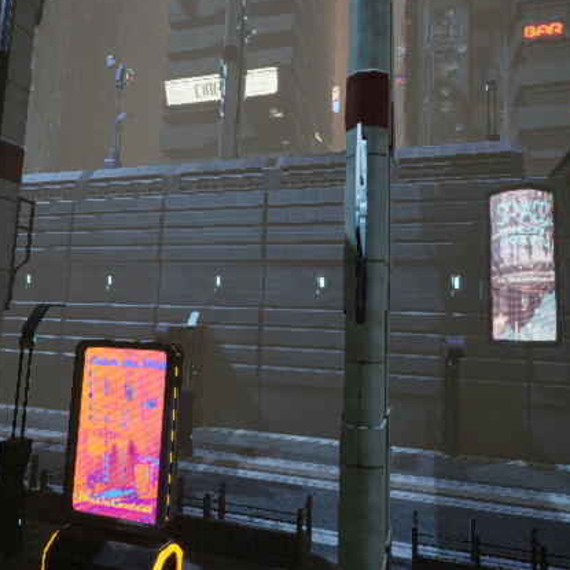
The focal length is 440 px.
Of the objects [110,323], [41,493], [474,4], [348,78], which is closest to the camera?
[348,78]

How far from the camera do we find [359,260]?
7644 mm

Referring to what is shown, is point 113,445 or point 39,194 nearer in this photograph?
point 113,445

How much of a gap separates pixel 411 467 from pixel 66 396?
62.3 ft

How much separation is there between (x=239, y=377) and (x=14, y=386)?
14259mm

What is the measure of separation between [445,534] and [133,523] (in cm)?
787

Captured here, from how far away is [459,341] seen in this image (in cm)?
1571

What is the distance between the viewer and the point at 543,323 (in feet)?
59.2

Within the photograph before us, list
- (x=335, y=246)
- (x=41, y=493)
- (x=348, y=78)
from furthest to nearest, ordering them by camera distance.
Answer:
(x=335, y=246)
(x=41, y=493)
(x=348, y=78)

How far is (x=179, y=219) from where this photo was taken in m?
23.8

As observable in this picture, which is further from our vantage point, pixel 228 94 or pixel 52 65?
pixel 52 65

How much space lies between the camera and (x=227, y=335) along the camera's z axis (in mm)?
22394

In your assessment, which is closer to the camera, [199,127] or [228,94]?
[228,94]

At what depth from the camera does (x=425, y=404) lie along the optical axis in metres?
19.5

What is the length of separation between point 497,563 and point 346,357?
22.3 ft

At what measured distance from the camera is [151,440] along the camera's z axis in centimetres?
1977

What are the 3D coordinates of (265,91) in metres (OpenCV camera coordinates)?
(-1.53, -15.95, 35.45)

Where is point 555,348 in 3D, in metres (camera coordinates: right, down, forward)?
(11.19, 2.57, 17.83)

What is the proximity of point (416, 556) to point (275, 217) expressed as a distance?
52.7ft

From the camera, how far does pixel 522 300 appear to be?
18.5m

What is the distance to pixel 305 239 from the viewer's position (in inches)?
847

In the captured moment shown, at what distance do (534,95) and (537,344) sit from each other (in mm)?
19563

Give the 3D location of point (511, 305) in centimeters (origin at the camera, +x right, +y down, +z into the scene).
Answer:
(980, 85, 1864)
